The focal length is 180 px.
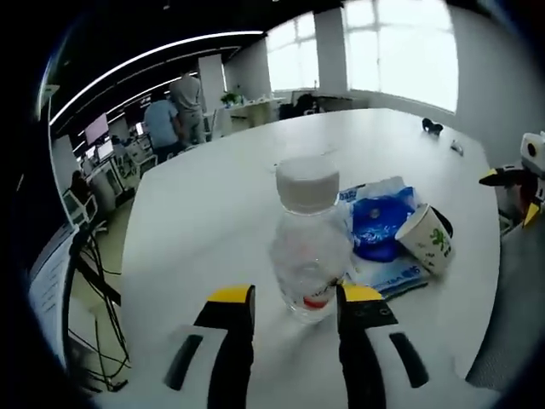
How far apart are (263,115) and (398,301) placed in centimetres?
374.3

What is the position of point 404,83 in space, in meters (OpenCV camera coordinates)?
(1.493, -1.653, 1.556)

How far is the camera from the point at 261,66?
3583 millimetres

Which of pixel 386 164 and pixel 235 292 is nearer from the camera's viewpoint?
pixel 235 292

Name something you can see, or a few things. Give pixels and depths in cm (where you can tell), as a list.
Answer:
- upright water bottle [308,247]
- paper cup [426,239]: 17.4 cm
- white table [204,204]: 38.7 cm

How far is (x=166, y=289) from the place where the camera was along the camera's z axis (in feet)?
0.71

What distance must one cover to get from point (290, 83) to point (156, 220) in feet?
13.19

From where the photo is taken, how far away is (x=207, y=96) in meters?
4.20

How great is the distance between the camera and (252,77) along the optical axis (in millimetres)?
4070

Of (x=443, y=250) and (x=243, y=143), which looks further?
(x=243, y=143)

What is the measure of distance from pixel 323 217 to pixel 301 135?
0.72m

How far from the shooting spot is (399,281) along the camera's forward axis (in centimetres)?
18.4

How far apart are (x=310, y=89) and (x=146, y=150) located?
139.35 inches

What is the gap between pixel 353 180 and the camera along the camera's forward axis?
40.6 cm

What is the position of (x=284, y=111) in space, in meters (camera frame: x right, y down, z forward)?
(-0.087, -1.508, 2.471)

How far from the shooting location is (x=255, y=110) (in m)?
3.38

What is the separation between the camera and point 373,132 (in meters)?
0.72

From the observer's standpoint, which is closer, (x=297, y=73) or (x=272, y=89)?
(x=297, y=73)
